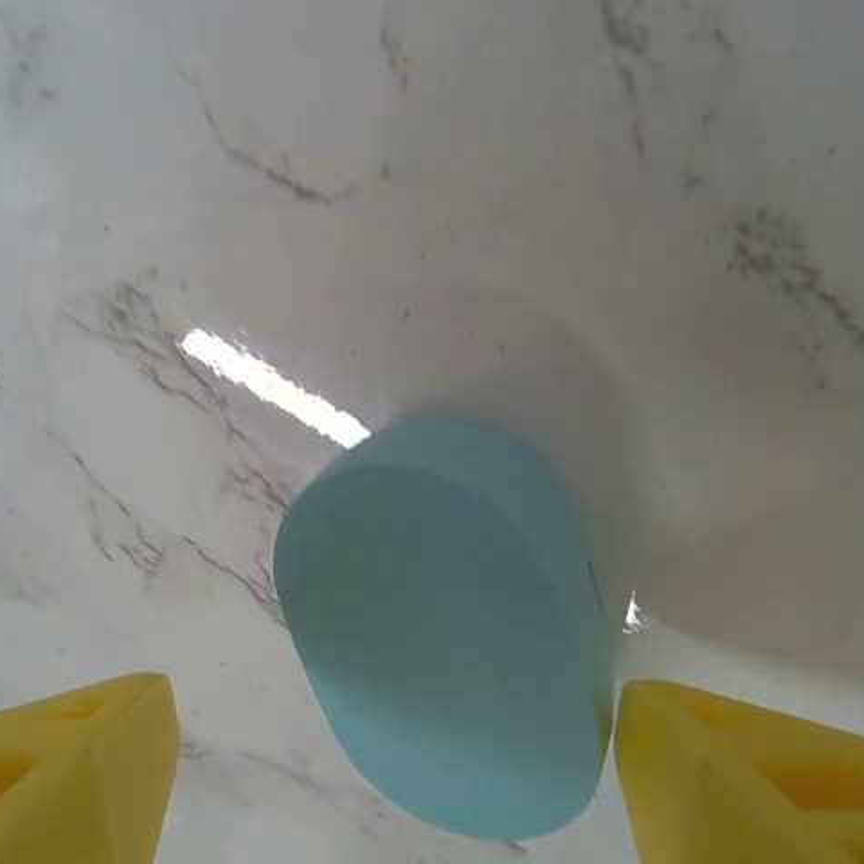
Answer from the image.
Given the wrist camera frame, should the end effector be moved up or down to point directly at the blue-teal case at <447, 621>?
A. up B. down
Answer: A.
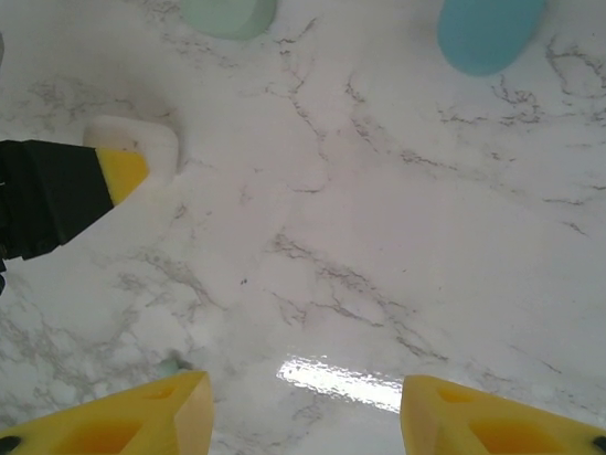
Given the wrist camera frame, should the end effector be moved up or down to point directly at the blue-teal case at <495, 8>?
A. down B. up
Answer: B.
